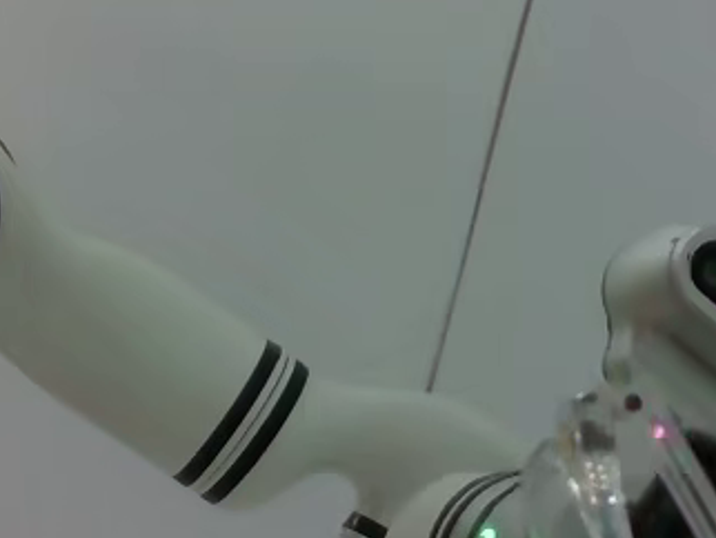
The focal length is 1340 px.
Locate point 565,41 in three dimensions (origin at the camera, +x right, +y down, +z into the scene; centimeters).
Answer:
(12.6, -13.8, 81.6)

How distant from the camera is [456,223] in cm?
80.5

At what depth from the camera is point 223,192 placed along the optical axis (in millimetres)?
798

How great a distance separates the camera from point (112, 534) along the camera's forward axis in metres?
0.79

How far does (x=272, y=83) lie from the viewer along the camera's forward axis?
2.632ft

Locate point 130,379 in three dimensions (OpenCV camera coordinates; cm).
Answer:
(-7.6, 3.7, 45.2)

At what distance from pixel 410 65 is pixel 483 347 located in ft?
0.57

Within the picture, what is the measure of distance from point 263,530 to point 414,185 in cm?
22.4

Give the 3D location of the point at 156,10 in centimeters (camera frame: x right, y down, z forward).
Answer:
(-11.8, -15.2, 79.8)

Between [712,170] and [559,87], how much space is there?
0.11 m

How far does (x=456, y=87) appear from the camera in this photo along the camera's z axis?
0.81m

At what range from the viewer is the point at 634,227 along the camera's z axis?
32.01 inches

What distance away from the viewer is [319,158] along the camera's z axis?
2.632 feet

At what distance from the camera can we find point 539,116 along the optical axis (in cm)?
81.2

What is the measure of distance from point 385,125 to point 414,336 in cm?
12.8

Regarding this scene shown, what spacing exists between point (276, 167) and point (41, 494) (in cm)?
23.7

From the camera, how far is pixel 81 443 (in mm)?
795

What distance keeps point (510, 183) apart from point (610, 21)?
11.7cm
